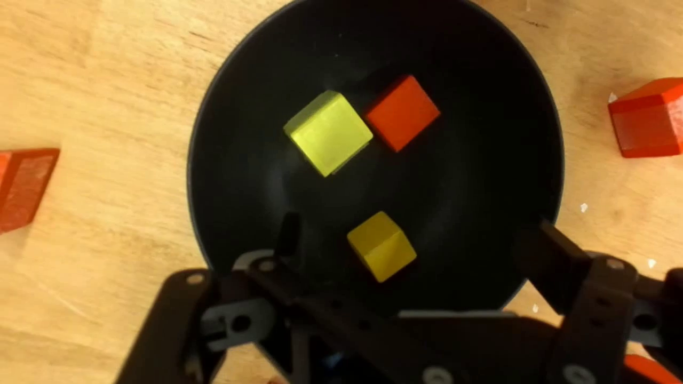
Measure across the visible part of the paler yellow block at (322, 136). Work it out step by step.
Physical span ≈ 3.4 cm
Endpoints: (303, 153), (354, 110)
Span in pixels = √((354 - 303)² + (153 - 110)²) = 67 px
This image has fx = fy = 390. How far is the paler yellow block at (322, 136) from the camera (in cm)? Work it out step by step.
Depth = focal length · physical span / span in pixels = 390 · 3.4 / 67 = 19.8 cm
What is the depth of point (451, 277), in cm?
22.1
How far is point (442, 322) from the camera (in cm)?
9.4
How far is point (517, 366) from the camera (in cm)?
8.0
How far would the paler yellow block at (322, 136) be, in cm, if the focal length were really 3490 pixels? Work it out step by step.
Depth = focal length · physical span / span in pixels = 3490 · 3.4 / 67 = 177.1 cm
